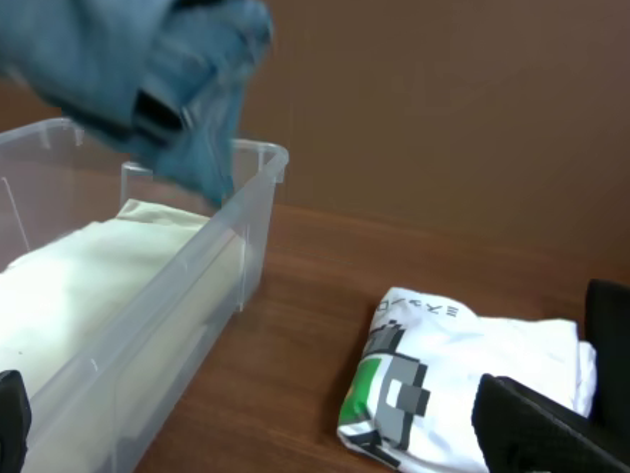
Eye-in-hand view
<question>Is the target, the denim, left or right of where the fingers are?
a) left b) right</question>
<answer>a</answer>
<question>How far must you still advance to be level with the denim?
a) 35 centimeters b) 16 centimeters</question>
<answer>b</answer>
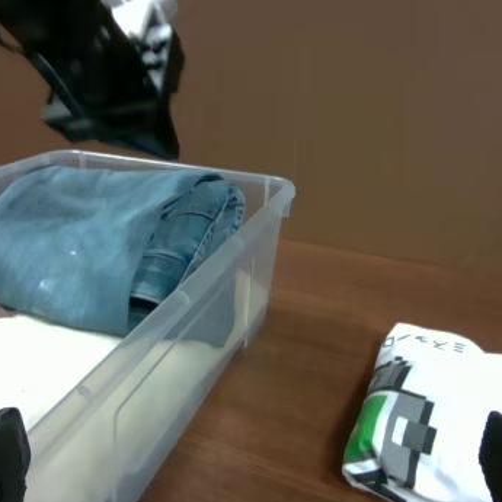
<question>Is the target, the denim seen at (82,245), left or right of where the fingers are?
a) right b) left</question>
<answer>b</answer>
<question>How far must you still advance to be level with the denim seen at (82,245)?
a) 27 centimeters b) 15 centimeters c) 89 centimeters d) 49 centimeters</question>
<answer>a</answer>
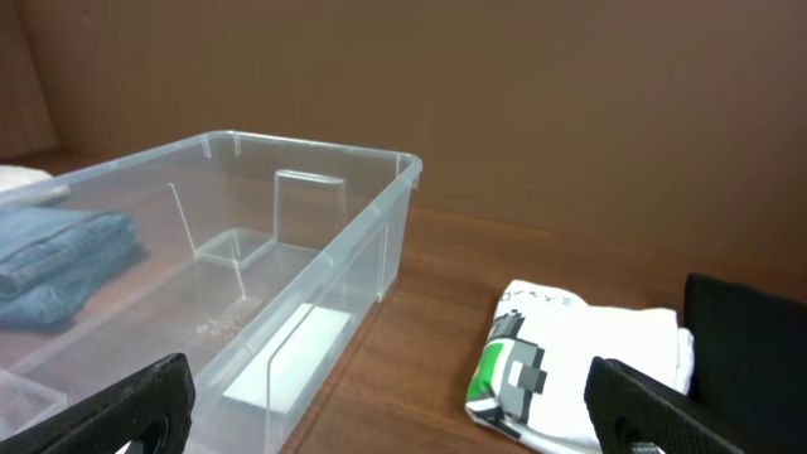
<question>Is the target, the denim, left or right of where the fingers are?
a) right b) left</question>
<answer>b</answer>
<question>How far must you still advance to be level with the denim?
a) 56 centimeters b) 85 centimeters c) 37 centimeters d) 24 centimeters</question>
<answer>d</answer>
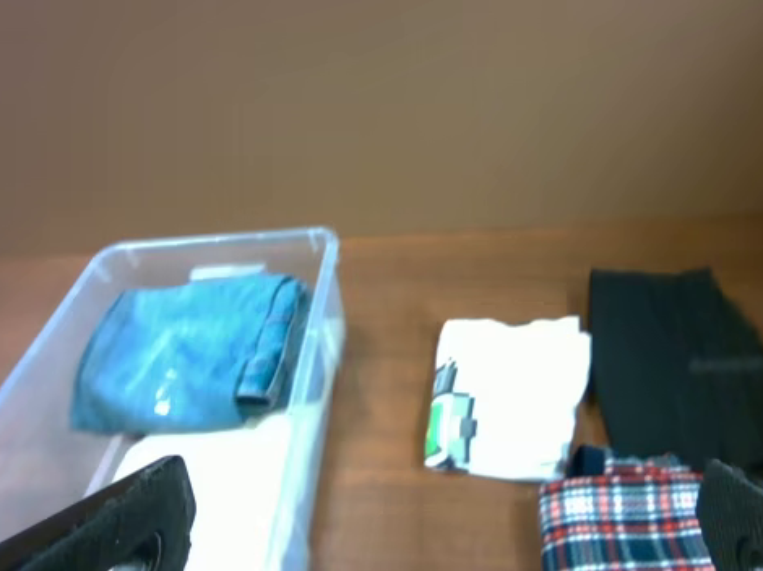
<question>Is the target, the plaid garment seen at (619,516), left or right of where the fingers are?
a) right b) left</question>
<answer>a</answer>
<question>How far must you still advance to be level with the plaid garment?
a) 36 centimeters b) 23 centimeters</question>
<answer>b</answer>
